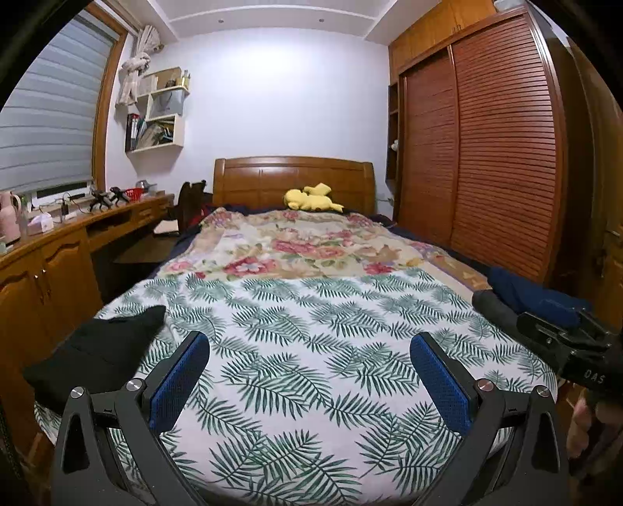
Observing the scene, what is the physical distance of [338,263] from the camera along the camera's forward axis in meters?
1.046

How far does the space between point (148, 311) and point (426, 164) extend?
169.3 centimetres

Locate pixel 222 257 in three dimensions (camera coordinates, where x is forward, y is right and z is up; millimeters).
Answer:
(1049, -401, 30)

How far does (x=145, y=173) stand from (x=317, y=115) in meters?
1.743

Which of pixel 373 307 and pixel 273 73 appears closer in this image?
pixel 373 307

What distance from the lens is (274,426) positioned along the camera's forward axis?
1.012 ft

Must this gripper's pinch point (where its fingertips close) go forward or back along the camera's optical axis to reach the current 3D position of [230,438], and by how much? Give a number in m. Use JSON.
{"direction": "forward", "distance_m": 0.143}

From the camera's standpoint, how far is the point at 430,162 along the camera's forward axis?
4.474 feet

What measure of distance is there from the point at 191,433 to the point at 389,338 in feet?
1.566

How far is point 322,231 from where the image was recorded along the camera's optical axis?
1.570 meters

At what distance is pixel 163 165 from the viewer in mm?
1831

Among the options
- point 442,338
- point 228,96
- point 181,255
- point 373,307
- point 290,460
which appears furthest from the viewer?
point 228,96

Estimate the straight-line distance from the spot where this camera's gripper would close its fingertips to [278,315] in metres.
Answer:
0.517

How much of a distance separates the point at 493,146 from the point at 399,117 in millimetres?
1034

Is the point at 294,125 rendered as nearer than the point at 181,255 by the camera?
No

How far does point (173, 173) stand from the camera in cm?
188.1

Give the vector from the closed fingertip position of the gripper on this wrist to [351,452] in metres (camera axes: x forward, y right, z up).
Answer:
(0.137, 0.061, -0.242)

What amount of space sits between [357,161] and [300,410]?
217.1cm

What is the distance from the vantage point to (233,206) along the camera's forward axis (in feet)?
5.968

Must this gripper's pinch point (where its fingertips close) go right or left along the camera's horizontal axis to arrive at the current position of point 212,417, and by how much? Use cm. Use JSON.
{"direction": "left", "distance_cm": 15.7}

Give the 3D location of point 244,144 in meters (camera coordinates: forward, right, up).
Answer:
(1.909, -0.591, 1.070)

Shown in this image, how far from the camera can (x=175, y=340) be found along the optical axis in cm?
46.0

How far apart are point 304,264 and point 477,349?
2.381 feet

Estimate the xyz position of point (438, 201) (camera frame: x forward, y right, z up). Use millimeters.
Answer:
(1318, 802, 392)

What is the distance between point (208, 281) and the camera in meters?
0.777

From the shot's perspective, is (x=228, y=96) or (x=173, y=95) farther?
(x=228, y=96)

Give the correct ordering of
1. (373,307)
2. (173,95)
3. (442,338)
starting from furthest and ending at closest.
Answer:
(173,95), (373,307), (442,338)
